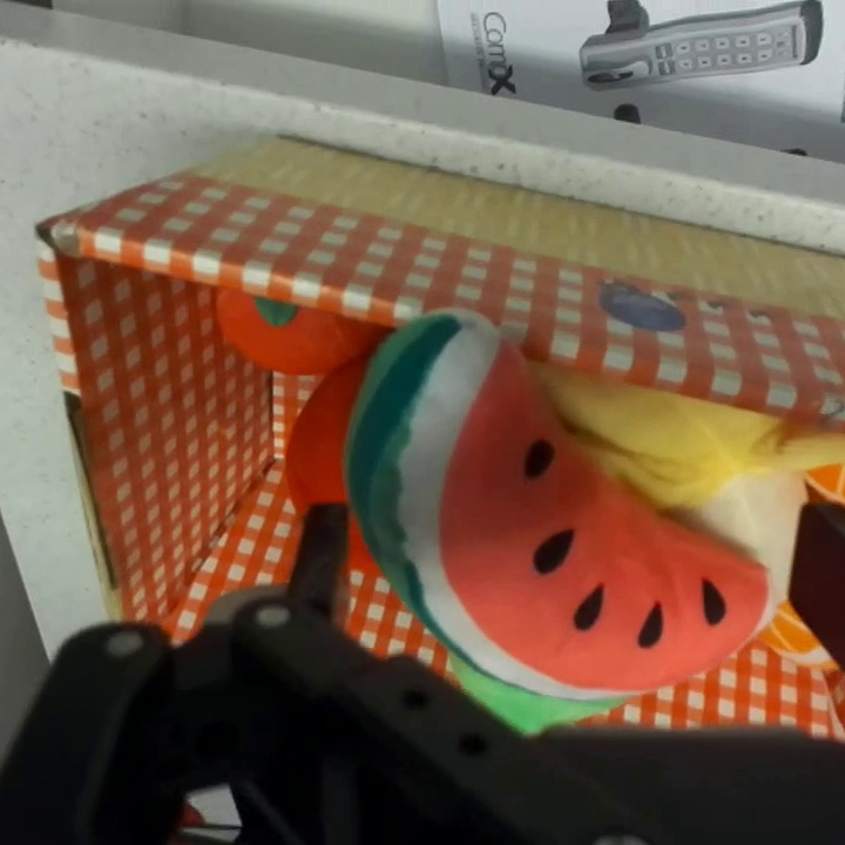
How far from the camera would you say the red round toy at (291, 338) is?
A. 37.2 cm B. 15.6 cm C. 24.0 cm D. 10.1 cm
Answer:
C
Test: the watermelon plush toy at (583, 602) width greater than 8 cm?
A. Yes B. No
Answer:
B
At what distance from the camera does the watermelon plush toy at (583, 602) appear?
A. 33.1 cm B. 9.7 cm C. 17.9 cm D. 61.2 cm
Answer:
C
